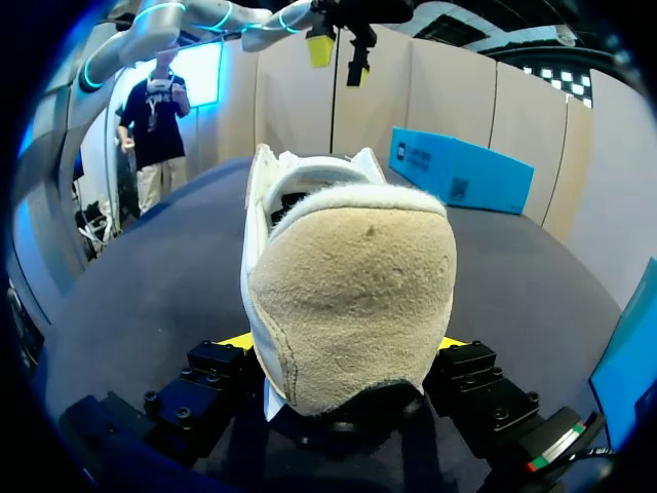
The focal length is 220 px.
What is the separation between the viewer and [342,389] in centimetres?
5.7

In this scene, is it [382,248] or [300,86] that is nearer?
[382,248]

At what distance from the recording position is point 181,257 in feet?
0.681

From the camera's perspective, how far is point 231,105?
1.430 meters

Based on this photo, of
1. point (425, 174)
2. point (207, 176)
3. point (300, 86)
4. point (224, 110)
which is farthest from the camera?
point (224, 110)

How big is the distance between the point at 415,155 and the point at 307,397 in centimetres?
56.1

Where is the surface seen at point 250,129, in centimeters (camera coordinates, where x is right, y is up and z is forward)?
(-83.2, 111.0, 160.2)

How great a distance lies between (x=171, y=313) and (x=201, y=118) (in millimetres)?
2095

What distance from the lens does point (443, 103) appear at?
1.371 meters

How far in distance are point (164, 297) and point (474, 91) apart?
2246mm

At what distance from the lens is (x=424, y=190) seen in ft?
1.532

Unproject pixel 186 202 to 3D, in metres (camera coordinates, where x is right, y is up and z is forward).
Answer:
(-0.324, 0.103, 0.353)

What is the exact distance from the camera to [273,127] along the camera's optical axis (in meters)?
1.568

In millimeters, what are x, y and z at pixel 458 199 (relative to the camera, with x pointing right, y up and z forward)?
(243, 111, 400)

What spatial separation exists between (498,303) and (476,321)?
47 mm

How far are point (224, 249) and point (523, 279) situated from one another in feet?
1.249

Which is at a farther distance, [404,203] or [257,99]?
[257,99]

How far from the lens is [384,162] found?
756 mm

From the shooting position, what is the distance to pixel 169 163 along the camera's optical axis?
36.30 inches

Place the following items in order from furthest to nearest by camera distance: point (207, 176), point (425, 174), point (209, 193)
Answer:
point (207, 176)
point (425, 174)
point (209, 193)

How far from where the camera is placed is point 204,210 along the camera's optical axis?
0.323 meters

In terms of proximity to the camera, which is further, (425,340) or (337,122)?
(337,122)

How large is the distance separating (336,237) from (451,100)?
205.4 centimetres
